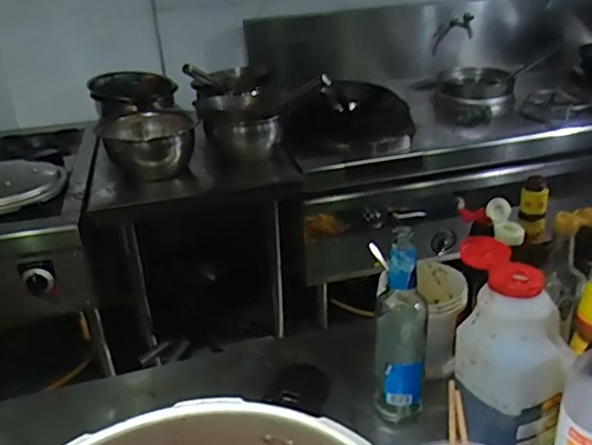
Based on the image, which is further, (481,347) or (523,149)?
(523,149)

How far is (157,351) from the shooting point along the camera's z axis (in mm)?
1708

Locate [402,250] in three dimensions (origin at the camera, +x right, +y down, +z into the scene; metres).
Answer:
(0.124, 0.033, 0.650)

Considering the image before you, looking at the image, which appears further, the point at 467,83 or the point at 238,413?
the point at 467,83

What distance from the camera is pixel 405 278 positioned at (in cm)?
65.6

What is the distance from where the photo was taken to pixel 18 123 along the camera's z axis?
1.942 metres

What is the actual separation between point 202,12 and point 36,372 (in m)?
1.401

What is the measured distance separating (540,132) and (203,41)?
4.085 ft

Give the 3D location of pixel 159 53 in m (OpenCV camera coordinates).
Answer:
(-0.499, -0.617, 2.041)

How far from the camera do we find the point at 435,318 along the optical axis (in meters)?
0.771

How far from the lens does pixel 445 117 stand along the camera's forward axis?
1.976 m

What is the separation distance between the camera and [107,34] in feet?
6.393

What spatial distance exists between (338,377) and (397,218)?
0.971 metres

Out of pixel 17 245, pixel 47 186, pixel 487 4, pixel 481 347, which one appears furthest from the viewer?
pixel 487 4

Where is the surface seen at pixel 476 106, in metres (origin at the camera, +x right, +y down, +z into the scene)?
(0.650, -0.418, 2.013)

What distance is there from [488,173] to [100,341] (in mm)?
1252

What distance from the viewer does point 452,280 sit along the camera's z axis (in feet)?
2.746

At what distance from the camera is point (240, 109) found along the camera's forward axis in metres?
1.575

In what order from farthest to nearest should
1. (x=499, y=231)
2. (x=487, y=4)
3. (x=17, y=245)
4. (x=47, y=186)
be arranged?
(x=487, y=4)
(x=47, y=186)
(x=17, y=245)
(x=499, y=231)

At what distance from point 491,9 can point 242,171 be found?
1.590 meters

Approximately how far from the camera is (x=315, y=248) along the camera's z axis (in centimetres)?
173.5

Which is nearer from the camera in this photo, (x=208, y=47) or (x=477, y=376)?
(x=477, y=376)

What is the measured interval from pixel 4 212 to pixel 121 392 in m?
0.786
